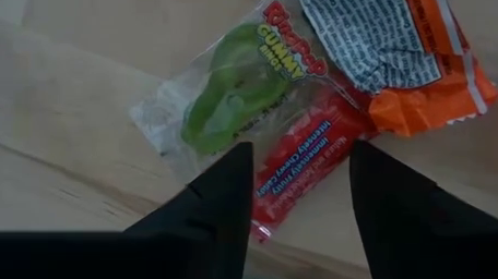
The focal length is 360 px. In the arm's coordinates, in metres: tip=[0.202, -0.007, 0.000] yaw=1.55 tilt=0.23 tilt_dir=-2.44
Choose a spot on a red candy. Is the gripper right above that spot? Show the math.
Red candy: at (304, 159)
Spot straight below the gripper: (296, 145)
Gap right in the image ≈ 0.002 m
Gap up in the image ≈ -0.004 m
Image right, in the arm's axes = (cos(yaw), sin(yaw)) = (cos(1.55), sin(1.55)) = (0.021, 1.000)
Image up, in the arm's axes = (-sin(yaw), cos(yaw)) = (-1.000, 0.021)
Move = gap right × image right + gap up × image up = 0.002 × (0.021, 1.000) + (-0.004) × (-1.000, 0.021) = (0.004, 0.002) m
New position = tip + move = (0.202, -0.007) + (0.004, 0.002) = (0.206, -0.005) m
Length of the move = √(0.004² + 0.002²) = 0.004 m
Lined up (within 0.02 m)? 0.004 < 0.02, so yes
